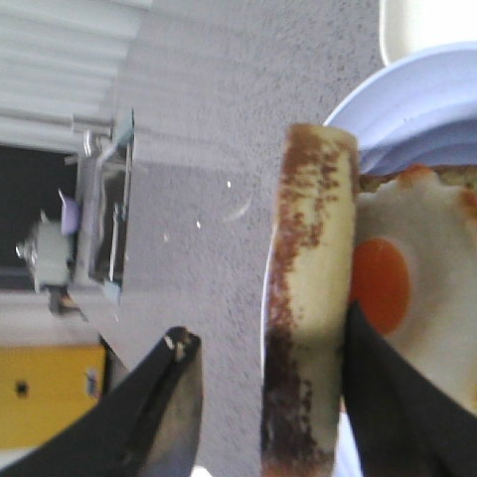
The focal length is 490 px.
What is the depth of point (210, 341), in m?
0.451
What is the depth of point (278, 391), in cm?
10.6
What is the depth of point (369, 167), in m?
0.248
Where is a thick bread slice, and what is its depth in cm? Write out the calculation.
Position in the image: (313, 238)
Edges: (264, 298), (346, 305)
Size in the image = √((346 − 264)² + (305 − 298)²) = 82 px
Actual size ≈ 1.9 cm
Distance from the camera = focal length × actual size ÷ size in the image = 490 × 1.9 ÷ 82 = 11.4 cm
